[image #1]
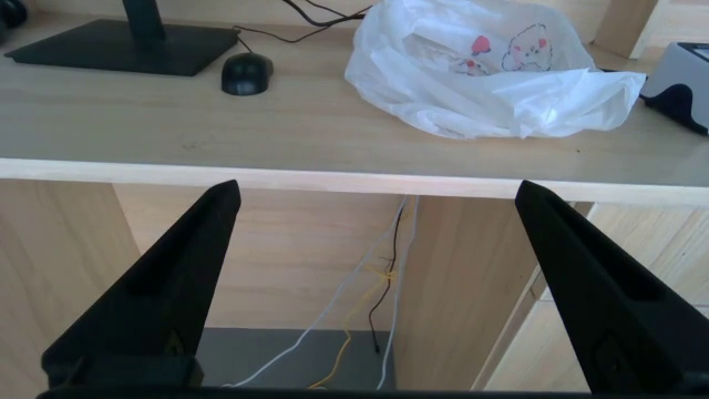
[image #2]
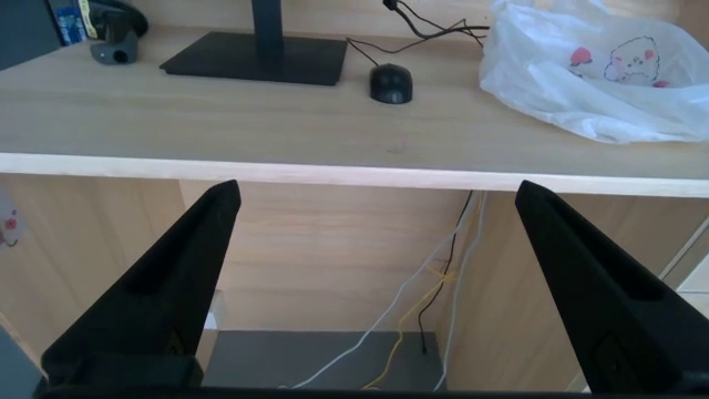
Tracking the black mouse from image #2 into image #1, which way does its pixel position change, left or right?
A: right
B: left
B
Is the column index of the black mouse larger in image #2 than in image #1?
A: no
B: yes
B
